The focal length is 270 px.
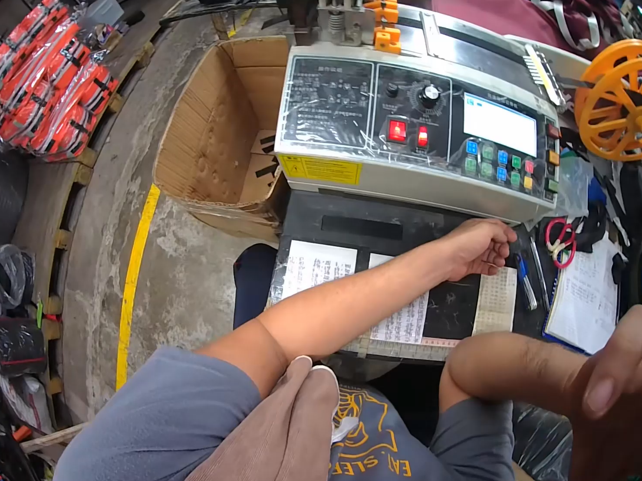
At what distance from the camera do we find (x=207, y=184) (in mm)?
631

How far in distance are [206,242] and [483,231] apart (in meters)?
1.11

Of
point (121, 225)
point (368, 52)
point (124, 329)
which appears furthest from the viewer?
point (121, 225)

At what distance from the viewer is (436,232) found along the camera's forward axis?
1.306ft

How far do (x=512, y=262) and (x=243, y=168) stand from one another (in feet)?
2.66

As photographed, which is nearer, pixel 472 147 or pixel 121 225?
pixel 472 147

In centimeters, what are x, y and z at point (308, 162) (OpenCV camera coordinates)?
(-1.5, -9.6, 31.7)

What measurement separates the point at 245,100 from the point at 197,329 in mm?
966

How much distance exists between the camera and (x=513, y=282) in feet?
1.22

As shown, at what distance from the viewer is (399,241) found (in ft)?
1.31

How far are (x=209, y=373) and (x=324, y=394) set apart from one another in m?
0.12

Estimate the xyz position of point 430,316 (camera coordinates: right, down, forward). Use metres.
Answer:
(0.168, 0.115, 0.371)

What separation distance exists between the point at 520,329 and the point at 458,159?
1.023 feet

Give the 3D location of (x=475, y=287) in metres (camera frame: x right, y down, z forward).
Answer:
(0.252, 0.076, 0.377)

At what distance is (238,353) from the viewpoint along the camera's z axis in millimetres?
240

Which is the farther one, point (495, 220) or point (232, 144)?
point (232, 144)

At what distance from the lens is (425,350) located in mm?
361

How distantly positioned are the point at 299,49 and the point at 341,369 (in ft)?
3.37

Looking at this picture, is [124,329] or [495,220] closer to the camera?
[495,220]

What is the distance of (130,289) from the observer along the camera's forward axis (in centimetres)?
109.4

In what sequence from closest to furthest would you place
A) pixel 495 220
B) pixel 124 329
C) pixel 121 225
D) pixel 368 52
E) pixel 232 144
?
pixel 368 52, pixel 495 220, pixel 232 144, pixel 124 329, pixel 121 225

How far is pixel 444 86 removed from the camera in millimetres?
263

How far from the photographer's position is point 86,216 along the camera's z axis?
4.045 feet
